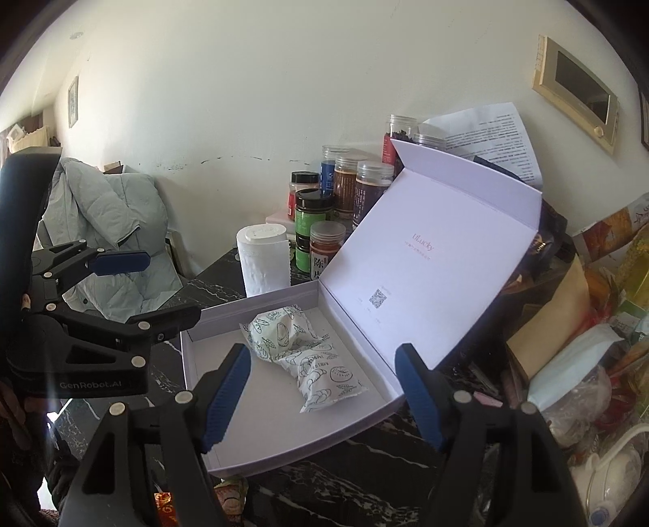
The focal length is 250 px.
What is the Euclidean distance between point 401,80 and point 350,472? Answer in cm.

That's roughly 60.8 cm.

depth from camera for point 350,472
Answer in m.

Depth: 0.211 m.

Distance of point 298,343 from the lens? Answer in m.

I'd estimate 0.314 m.

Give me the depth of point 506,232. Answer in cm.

Looks like 21.0 cm.

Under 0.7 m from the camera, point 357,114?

Yes.

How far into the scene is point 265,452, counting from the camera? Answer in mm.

Somewhere near 223 mm.

